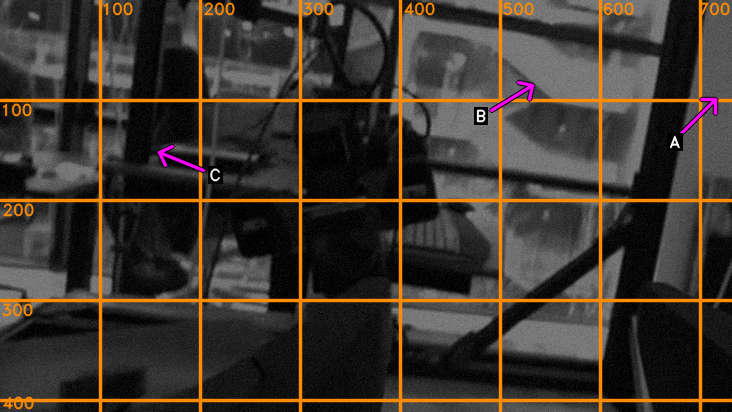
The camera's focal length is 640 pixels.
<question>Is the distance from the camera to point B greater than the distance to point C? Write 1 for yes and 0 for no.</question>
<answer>1</answer>
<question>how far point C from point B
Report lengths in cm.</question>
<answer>248</answer>
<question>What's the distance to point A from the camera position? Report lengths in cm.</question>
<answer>300</answer>
